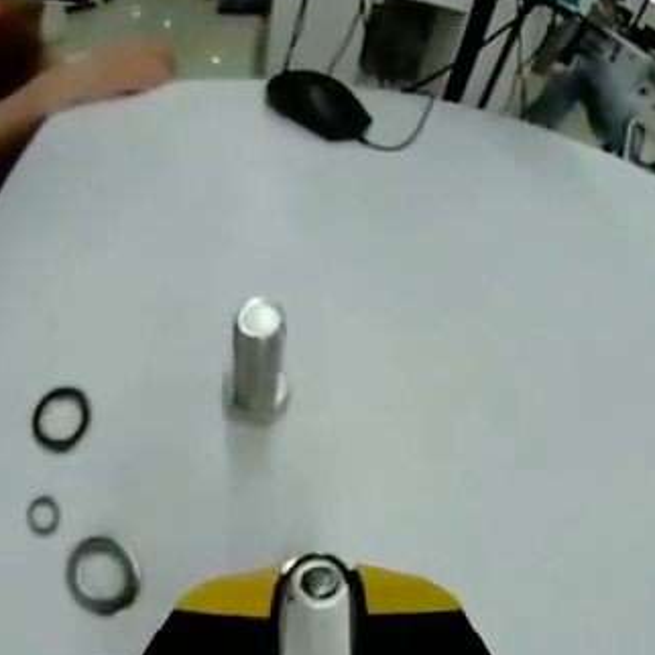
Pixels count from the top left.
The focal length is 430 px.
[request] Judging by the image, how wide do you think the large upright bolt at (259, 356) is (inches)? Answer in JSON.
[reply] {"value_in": 0.8}
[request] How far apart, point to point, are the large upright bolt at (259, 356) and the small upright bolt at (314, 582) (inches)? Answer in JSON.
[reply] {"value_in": 3.3}
